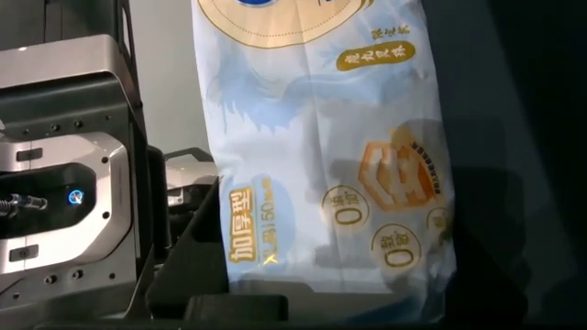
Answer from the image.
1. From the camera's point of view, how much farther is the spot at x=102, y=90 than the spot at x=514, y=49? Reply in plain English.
0.165 m farther.
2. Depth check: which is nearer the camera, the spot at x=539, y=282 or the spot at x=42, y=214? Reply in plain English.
The spot at x=539, y=282, by the look of it.
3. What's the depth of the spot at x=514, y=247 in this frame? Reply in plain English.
Estimated at 0.154 m.
